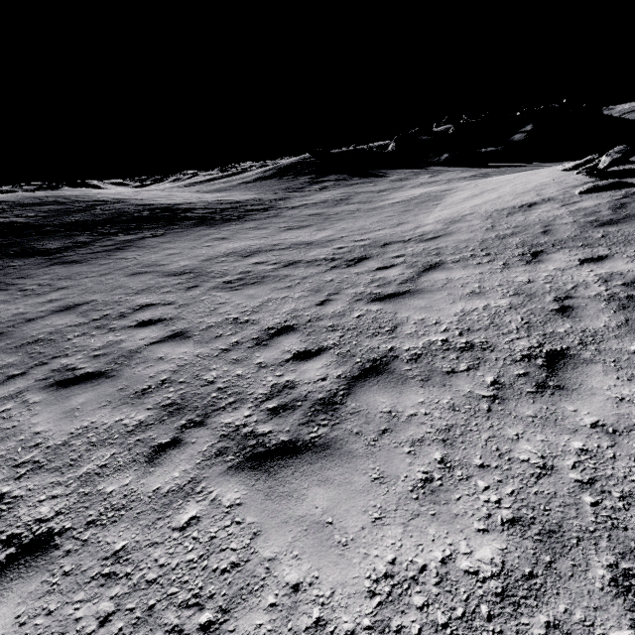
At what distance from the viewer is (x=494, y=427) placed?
322 centimetres

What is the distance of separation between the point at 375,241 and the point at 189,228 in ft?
32.9

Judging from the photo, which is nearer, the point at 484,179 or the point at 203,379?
the point at 203,379

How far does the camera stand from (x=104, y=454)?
375 cm

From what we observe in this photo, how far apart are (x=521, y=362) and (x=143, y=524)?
447 centimetres

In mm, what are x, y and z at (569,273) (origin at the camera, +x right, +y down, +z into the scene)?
(4608, -809, 5816)

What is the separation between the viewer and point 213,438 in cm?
376

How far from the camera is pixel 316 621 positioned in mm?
2072

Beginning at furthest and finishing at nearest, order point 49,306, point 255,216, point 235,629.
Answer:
point 255,216
point 49,306
point 235,629

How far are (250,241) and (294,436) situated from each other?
10287 millimetres

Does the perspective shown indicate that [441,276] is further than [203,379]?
Yes

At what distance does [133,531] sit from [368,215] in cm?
1374

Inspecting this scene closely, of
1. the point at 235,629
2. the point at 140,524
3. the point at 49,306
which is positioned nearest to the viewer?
the point at 235,629

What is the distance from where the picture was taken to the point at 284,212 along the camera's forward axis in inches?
684

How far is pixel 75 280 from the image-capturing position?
10328 mm

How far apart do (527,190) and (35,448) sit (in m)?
15.1

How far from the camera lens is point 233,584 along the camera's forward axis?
2338mm

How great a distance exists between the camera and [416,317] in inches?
216

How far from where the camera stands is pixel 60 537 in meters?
2.89

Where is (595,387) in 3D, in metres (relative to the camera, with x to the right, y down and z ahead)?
(2.99, 0.75, 3.41)

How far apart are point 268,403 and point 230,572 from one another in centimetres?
194

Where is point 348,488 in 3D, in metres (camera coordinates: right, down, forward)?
(0.28, 1.56, 2.89)

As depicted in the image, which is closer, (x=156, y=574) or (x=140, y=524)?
(x=156, y=574)
